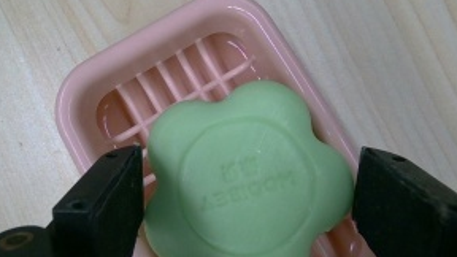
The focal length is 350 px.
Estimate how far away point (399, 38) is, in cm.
15.0
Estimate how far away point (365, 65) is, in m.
0.15
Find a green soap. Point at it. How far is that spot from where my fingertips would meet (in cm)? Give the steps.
Where the fingertips would meet: at (242, 169), depth ≈ 11.2 cm
Green soap: at (254, 192), depth ≈ 9.3 cm
Forward = object depth − fingertip depth = 9.3 − 11.2 = -1.9 cm
Right of the fingertips ≈ 0.2 cm
Down from the fingertips ≈ 0.5 cm
Total distance = √(forward² + right² + down²) = √((-1.9)² + 0.2² + 0.5²) = 2.0 cm
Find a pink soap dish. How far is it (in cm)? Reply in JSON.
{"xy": [215, 46], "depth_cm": 12.5}
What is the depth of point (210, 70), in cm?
12.8
